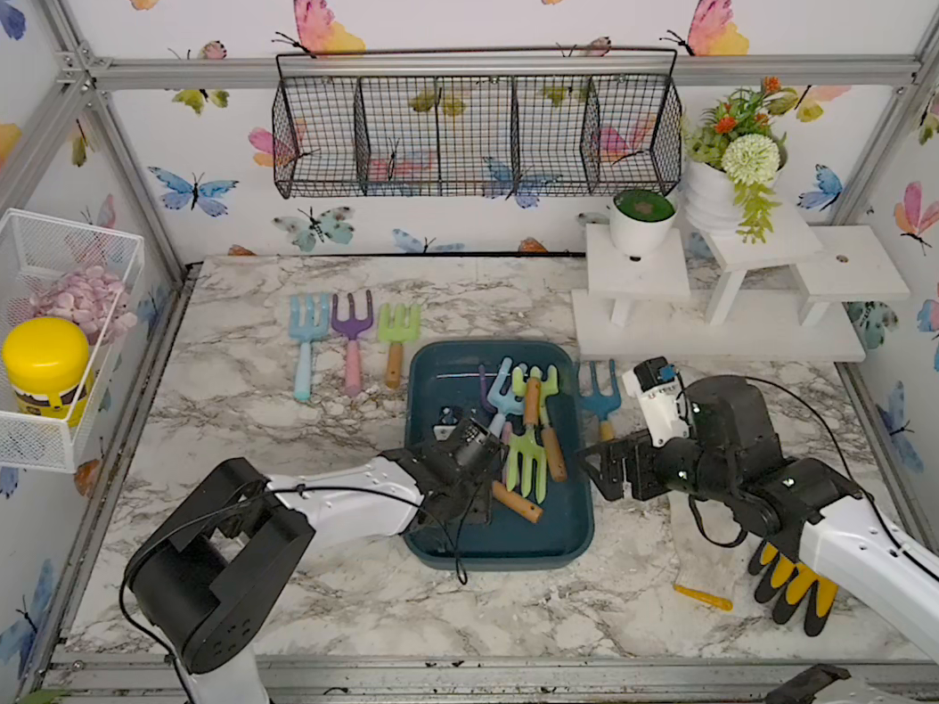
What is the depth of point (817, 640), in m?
0.83
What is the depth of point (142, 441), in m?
1.01
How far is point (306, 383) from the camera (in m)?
1.06
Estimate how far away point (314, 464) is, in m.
0.99
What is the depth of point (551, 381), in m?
1.06
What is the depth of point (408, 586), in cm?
87.5
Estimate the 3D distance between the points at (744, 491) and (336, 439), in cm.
60.6
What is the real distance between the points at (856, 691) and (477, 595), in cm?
42.3
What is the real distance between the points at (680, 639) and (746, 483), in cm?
32.4
